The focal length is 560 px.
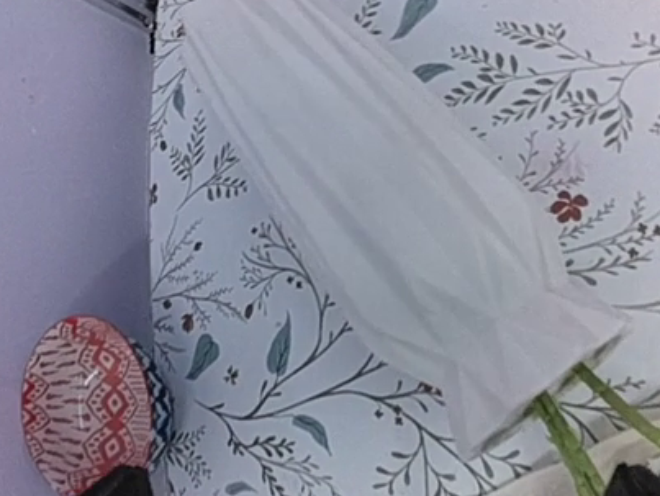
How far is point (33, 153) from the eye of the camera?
37.8cm

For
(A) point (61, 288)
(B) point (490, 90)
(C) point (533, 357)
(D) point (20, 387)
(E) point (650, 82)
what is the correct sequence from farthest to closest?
1. (A) point (61, 288)
2. (D) point (20, 387)
3. (B) point (490, 90)
4. (E) point (650, 82)
5. (C) point (533, 357)

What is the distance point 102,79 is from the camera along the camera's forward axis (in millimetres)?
447

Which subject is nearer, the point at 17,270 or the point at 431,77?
the point at 431,77

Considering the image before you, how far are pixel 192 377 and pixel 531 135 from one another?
0.761ft

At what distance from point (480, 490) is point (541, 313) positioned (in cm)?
10.1

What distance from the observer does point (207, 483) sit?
30.2 cm

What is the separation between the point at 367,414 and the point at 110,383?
17.1 centimetres

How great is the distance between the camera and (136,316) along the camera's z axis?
420 mm

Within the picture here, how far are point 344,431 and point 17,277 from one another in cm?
24.9

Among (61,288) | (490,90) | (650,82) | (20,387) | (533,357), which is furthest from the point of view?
(61,288)

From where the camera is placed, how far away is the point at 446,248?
16.6 cm

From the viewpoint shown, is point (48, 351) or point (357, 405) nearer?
point (357, 405)

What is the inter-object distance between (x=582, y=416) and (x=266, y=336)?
0.541ft

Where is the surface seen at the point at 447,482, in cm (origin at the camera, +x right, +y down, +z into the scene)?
(4.9, 10.1, 22.1)

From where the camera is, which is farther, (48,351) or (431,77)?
(48,351)

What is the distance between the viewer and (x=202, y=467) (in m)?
0.307

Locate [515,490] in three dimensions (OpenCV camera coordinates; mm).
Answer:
(73, 99, 202)

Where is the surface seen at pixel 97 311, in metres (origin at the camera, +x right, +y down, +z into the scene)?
(-0.174, 0.049, 0.393)

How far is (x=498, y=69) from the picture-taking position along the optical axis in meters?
0.239

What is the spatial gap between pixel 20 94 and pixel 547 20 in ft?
1.218

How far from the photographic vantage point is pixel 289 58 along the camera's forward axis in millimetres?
211

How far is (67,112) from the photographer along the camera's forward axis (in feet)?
1.345
